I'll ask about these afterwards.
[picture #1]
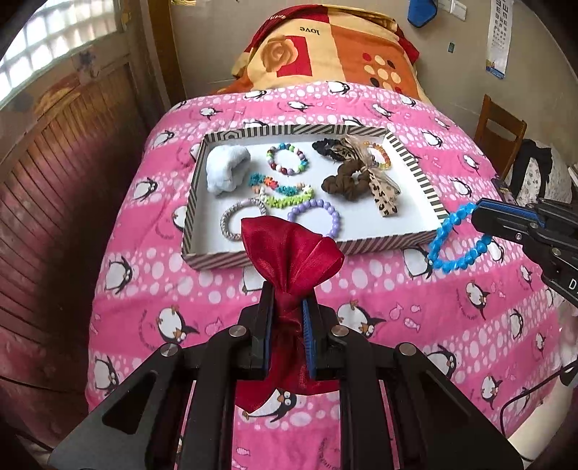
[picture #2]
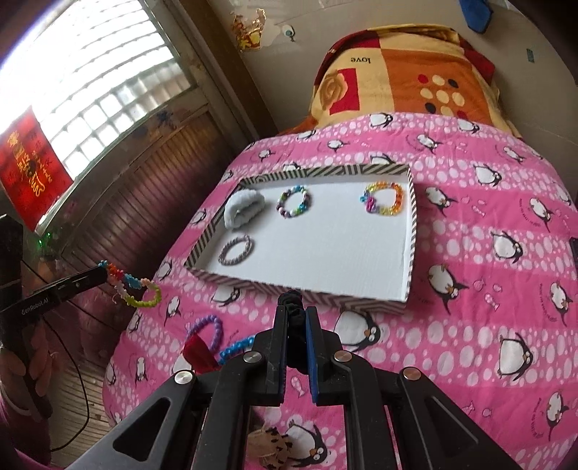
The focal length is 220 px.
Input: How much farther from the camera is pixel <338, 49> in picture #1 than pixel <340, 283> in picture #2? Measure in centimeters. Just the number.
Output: 17.3
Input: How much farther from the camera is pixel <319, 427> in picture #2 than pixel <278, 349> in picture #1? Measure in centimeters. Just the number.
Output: 6.6
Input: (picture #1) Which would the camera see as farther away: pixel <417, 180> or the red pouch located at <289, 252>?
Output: pixel <417, 180>
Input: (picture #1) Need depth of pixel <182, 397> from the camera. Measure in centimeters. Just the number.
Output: 5.5
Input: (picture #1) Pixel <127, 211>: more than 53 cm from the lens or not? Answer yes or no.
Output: No
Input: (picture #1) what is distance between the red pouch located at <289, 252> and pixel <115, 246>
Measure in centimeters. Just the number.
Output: 26.7
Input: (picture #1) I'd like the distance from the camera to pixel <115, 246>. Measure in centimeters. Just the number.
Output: 24.0
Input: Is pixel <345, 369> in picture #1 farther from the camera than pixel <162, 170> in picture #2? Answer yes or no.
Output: No
